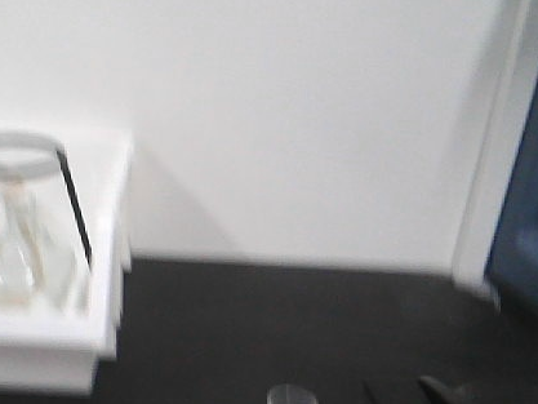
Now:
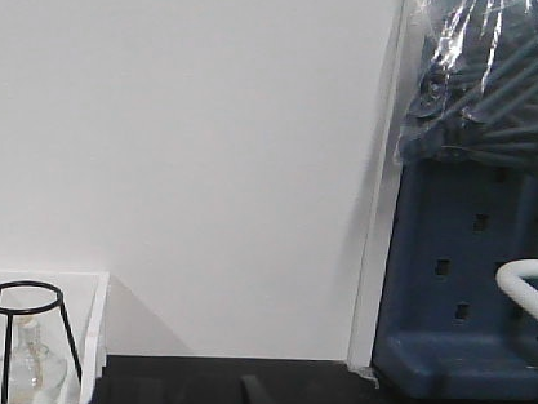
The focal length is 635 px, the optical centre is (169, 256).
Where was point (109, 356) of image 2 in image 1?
[134, 258]
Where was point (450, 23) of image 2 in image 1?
out of view
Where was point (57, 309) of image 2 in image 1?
[60, 177]
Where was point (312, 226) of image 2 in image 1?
[423, 75]
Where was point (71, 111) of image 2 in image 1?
out of view
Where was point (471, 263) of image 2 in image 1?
out of view
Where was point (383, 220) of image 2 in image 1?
[529, 64]
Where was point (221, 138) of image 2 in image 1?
out of view
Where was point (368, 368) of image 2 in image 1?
[482, 276]
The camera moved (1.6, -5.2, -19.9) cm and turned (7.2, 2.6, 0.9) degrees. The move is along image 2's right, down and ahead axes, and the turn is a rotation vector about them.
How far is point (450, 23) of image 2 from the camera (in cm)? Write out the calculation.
In image 1: out of view, so can't triangulate
Depth by eye ≈ 64.3 cm
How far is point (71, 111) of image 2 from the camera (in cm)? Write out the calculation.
In image 1: out of view, so can't triangulate
Depth by eye ≈ 71.5 cm
